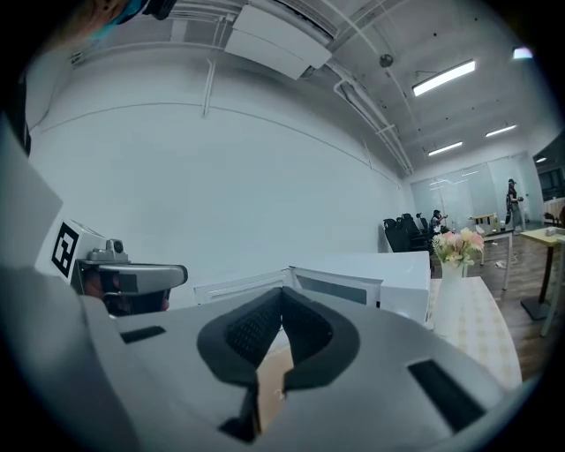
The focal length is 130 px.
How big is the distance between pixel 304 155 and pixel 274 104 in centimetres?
63.2

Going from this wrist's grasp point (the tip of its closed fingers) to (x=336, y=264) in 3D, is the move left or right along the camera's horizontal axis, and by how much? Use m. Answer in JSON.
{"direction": "right", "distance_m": 0.196}

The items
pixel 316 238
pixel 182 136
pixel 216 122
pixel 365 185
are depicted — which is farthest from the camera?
pixel 365 185

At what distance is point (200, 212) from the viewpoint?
663 mm

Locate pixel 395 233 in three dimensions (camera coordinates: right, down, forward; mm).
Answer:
(1855, 154, 1778)

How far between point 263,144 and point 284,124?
39.3cm

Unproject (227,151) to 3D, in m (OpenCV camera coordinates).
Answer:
(-0.359, -0.481, 0.784)

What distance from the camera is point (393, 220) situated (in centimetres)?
187.5

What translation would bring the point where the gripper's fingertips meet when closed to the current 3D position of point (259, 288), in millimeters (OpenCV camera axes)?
(-69, 174, 334)

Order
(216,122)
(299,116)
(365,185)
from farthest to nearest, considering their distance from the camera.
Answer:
(365,185) > (299,116) > (216,122)

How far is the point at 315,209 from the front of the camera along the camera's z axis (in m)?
1.137

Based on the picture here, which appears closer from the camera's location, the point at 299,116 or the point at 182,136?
the point at 182,136

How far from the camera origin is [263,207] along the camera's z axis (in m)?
0.876

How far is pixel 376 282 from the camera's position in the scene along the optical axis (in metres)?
0.249

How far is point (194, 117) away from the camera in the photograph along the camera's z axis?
67.1 cm

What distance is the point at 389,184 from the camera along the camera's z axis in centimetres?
273.8

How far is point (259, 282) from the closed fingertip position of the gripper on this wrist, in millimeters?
375

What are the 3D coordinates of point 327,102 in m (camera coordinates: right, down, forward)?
(0.779, -2.043, 1.720)

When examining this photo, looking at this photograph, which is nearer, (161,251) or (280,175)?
(161,251)

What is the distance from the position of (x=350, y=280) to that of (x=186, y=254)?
0.727m

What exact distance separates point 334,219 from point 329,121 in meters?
1.496

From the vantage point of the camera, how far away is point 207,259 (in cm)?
65.2

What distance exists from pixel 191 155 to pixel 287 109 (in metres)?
1.133

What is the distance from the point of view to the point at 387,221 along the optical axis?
1.819m

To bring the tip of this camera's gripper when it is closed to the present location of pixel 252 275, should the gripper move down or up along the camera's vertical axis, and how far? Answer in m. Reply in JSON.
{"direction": "down", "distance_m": 0.127}

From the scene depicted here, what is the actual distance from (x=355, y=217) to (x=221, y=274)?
153.1cm

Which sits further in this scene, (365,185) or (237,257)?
(365,185)
